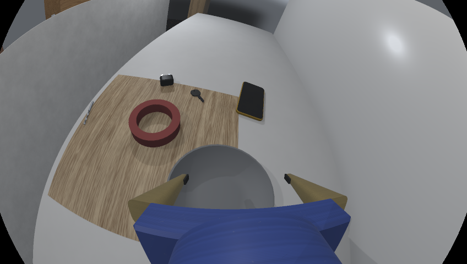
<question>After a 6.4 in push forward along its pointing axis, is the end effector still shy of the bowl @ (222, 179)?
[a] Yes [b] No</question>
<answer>b</answer>
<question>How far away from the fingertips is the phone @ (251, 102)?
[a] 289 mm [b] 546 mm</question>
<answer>a</answer>
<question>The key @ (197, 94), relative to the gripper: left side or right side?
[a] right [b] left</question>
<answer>b</answer>
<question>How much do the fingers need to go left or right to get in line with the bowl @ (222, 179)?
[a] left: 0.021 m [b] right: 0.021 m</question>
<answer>a</answer>
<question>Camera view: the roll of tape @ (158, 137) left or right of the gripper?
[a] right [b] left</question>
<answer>b</answer>
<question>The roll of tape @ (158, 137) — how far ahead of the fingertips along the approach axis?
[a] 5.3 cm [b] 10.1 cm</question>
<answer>b</answer>
